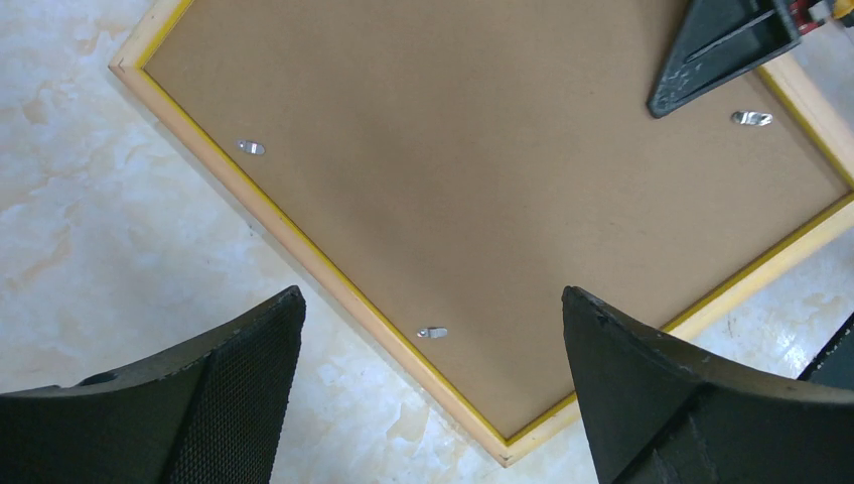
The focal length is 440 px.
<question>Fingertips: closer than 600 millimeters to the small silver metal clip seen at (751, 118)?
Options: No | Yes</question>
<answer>Yes</answer>
